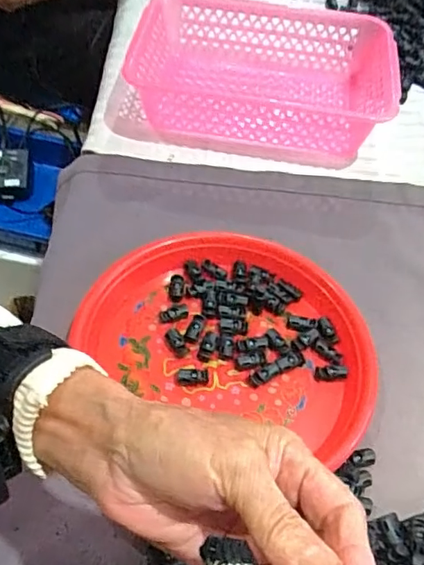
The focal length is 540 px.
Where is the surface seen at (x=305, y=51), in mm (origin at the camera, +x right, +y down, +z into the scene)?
(127, -315, 761)

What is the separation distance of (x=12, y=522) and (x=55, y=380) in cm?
18.8

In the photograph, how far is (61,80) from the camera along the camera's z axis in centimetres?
102.3

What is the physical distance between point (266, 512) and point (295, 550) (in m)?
0.02

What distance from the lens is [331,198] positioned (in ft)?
2.04

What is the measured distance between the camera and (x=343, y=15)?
2.409 ft

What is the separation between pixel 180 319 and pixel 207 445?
0.962 ft

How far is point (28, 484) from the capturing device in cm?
39.3

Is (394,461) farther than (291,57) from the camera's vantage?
No

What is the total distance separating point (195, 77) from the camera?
2.459 feet

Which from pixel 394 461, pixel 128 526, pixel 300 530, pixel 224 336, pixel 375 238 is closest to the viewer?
pixel 300 530

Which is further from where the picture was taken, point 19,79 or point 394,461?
point 19,79

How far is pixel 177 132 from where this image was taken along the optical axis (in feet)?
2.20

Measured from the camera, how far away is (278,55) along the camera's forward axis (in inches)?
30.38

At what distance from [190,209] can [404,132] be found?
30.7 cm

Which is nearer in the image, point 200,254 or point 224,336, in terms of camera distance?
point 224,336

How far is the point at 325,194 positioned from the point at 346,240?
7.0 centimetres

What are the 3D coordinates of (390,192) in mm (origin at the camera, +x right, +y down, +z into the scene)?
(204, -102, 633)

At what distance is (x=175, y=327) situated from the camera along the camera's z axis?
19.39 inches

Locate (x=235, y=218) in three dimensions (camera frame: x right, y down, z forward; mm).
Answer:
(25, -69, 594)

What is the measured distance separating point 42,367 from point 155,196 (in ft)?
1.18

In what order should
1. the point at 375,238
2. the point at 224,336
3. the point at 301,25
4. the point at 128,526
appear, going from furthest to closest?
the point at 301,25, the point at 375,238, the point at 224,336, the point at 128,526

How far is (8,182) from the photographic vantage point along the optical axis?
3.183 ft
